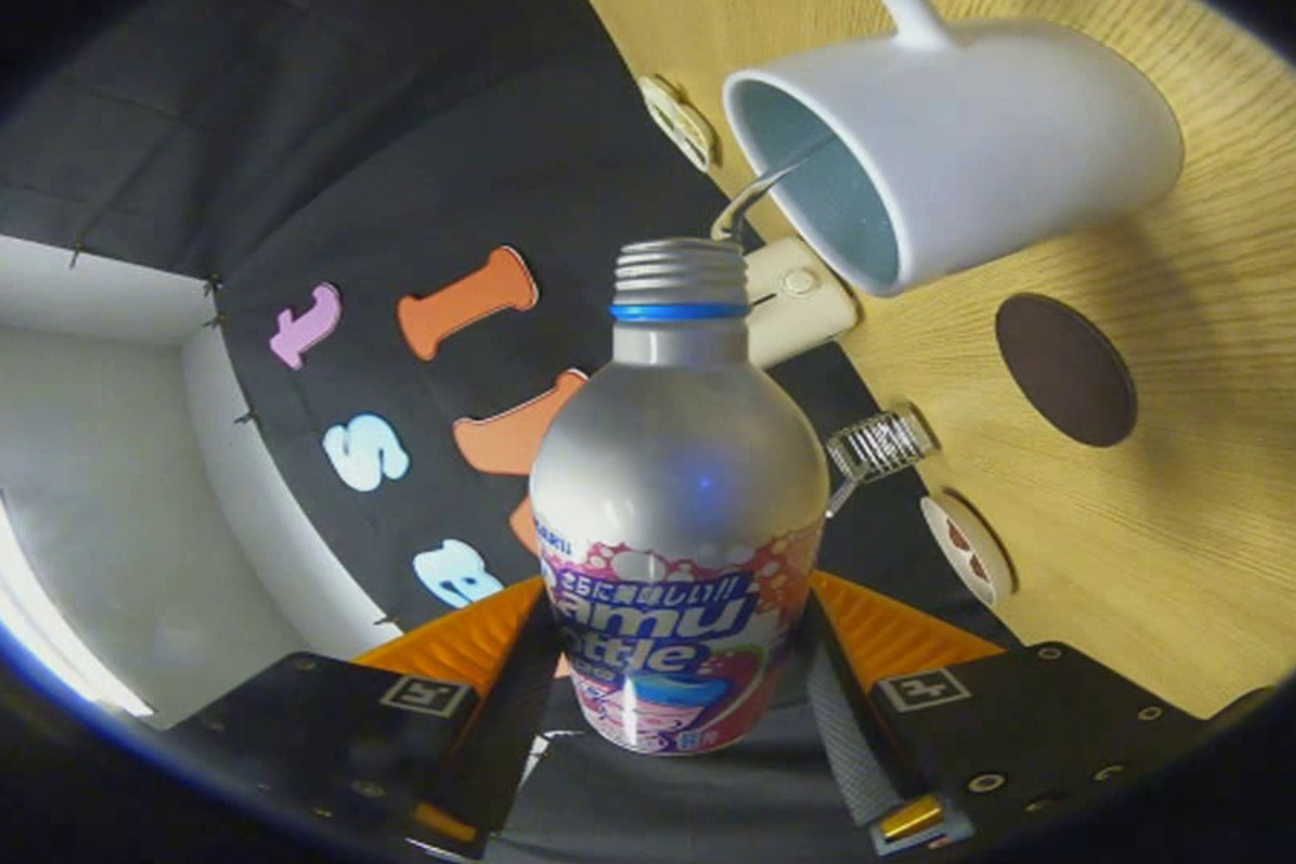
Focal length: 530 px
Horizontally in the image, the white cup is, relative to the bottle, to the right.
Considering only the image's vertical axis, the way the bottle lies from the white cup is down.
